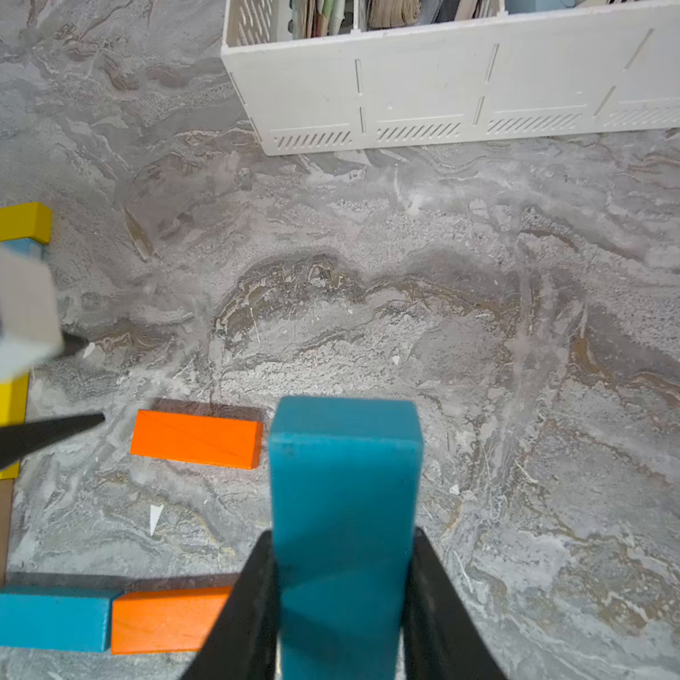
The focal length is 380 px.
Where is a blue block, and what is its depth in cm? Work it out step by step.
Pixel: (344, 445)
Endpoints: (273, 538), (412, 538)
Size in pixels = 412 - 273 = 139 px
Actual size ≈ 2.8 cm
Distance from the camera = focal length × actual size / size in pixels = 380 × 2.8 / 139 = 7.7 cm
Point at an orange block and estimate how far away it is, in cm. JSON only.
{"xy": [208, 440], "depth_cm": 26.1}
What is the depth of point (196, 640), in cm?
23.7
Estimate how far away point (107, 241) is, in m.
0.326
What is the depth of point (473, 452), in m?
0.249
